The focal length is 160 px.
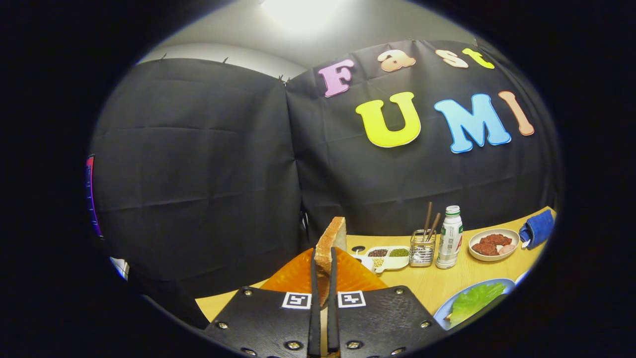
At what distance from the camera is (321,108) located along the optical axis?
3.219ft

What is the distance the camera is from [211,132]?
0.64 m

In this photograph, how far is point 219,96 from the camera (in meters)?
0.66

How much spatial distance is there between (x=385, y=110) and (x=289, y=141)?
63.4cm

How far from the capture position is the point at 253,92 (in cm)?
84.7

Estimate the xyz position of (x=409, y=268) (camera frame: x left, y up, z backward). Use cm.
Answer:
(-24.8, -27.4, -36.1)

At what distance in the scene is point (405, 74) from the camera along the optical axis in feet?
2.08

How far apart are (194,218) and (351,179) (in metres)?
0.80

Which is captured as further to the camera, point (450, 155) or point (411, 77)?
point (411, 77)

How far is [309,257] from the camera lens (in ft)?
0.40

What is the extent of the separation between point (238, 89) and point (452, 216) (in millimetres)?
1246

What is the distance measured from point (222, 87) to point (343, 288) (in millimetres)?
1146

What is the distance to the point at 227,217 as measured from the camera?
0.65 metres

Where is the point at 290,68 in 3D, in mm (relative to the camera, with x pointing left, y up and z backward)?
(455, 1875, -1683)

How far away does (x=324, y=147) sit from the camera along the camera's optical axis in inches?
37.51

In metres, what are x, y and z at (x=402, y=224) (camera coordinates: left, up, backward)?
(-0.379, -0.216, -0.688)

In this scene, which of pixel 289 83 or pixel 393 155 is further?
pixel 289 83

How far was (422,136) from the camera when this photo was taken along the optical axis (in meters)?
0.64

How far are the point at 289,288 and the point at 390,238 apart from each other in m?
0.66

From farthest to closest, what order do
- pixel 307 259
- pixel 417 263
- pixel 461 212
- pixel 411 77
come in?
1. pixel 411 77
2. pixel 461 212
3. pixel 417 263
4. pixel 307 259

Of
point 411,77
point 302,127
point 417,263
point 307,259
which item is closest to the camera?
point 307,259

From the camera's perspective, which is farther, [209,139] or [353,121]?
[353,121]

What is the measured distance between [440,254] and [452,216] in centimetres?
12.5
